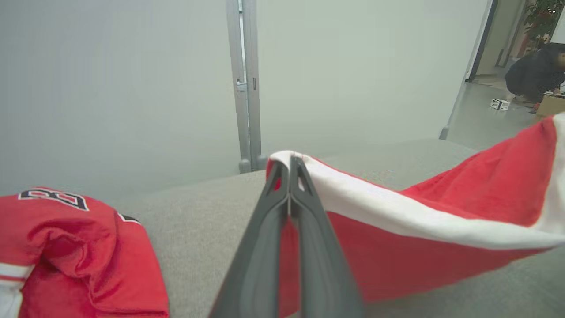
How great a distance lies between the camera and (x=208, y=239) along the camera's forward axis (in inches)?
10.77

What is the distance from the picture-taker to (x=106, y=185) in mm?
589

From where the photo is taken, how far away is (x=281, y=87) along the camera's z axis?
666 mm

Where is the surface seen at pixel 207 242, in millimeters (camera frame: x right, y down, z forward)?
(-95, 115, 270)

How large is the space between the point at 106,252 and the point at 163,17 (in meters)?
0.498

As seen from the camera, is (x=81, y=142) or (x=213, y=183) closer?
(x=213, y=183)

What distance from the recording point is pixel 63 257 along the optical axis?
0.194 metres

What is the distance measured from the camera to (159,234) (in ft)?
0.923

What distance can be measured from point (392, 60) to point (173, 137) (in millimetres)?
780

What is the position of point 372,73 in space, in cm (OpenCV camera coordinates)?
(32.1, -27.7, 76.7)

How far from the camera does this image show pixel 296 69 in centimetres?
66.0

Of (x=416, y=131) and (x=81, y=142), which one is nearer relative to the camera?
(x=81, y=142)

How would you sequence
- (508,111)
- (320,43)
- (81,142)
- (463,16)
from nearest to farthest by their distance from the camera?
(81,142) < (320,43) < (463,16) < (508,111)

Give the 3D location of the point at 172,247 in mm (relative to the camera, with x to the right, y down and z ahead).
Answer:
(-135, 118, 262)

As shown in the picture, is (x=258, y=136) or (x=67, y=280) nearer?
(x=67, y=280)

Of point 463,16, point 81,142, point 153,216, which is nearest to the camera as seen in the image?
point 153,216

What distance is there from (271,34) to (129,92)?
1.297ft

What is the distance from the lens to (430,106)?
94.8 cm

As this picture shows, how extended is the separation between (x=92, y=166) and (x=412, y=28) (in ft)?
3.577

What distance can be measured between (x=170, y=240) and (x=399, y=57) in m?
0.892

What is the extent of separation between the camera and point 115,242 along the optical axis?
0.724 feet

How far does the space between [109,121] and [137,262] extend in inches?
17.94

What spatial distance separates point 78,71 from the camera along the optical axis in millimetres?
462
